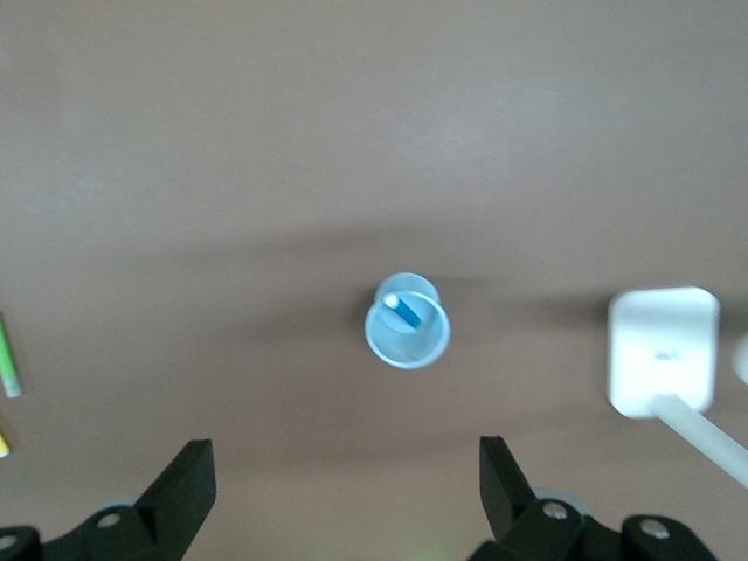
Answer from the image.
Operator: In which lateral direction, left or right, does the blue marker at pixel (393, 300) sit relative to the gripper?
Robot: Right
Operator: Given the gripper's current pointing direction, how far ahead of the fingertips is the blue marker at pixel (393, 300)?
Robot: 12.5 inches
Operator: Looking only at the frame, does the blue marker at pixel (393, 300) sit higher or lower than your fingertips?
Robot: Higher
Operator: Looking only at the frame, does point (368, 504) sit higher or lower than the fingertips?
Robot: Lower
